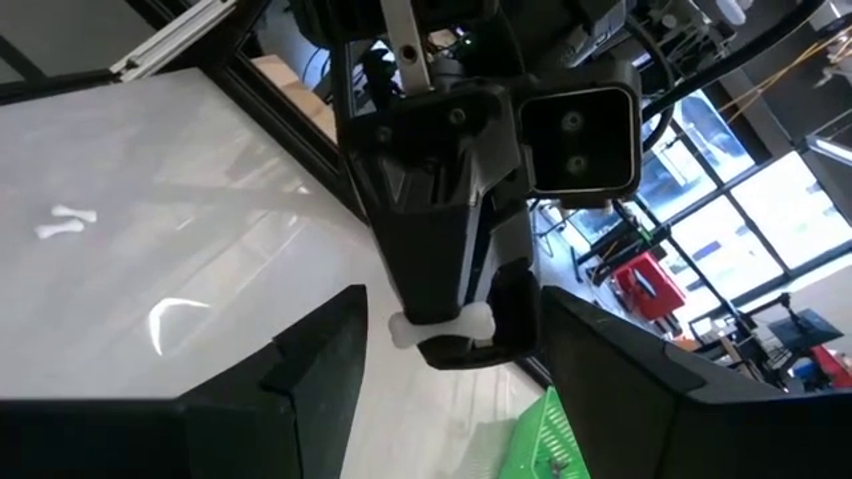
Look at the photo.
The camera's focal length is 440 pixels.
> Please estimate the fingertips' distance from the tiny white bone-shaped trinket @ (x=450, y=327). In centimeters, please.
0.8
